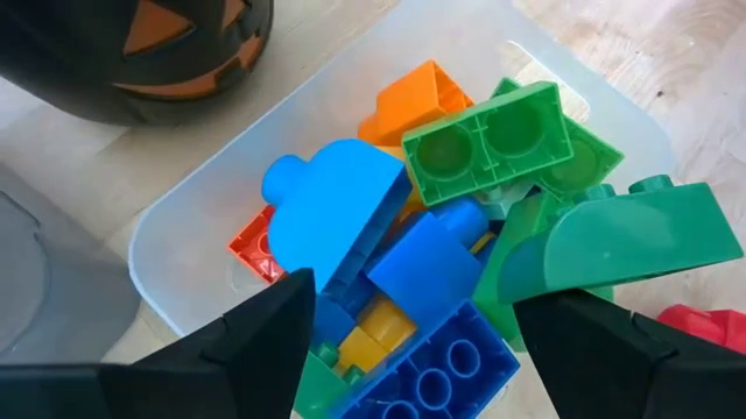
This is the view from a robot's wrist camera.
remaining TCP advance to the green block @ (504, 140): 5.4 centimetres
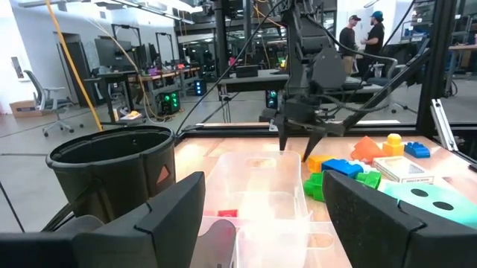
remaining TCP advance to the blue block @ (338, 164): 30.8 centimetres
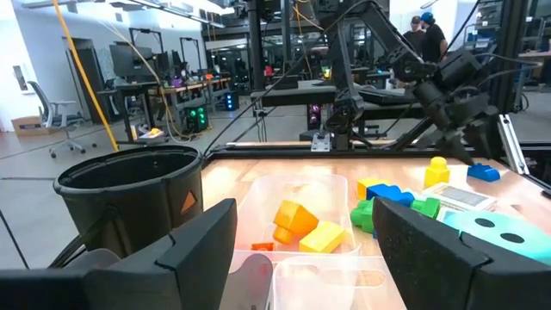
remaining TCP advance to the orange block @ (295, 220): 24.4 centimetres
